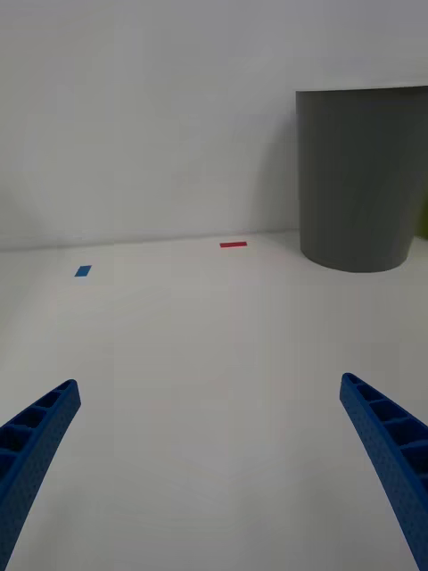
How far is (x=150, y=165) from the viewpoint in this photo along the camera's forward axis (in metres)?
0.57

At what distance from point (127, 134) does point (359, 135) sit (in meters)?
0.34

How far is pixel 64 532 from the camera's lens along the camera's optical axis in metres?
0.21

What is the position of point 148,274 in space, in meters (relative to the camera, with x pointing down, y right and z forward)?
(-0.019, -0.095, 0.520)

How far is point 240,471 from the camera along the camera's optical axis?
240mm

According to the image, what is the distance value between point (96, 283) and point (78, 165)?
206mm

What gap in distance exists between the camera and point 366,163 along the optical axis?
40.8 centimetres

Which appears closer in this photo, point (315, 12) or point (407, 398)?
point (407, 398)

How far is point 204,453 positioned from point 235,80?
50.4 cm

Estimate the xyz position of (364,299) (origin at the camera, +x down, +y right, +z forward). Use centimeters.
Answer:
(1.5, 18.7, 43.1)

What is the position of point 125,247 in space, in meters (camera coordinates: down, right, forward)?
(-0.070, -0.154, 0.618)

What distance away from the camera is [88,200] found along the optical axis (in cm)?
59.2

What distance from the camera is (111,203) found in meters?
0.60

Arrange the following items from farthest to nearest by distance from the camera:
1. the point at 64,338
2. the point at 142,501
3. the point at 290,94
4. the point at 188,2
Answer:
the point at 290,94, the point at 188,2, the point at 64,338, the point at 142,501

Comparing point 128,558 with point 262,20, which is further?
point 262,20

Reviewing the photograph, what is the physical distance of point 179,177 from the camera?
22.88 inches

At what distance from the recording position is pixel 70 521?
8.49 inches

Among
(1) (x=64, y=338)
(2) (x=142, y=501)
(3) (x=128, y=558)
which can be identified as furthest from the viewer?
(1) (x=64, y=338)

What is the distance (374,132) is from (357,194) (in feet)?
0.24

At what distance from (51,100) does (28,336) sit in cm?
35.7

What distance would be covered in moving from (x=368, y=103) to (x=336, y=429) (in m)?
0.33

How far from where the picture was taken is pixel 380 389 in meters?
0.30

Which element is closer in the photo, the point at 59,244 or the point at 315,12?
the point at 315,12
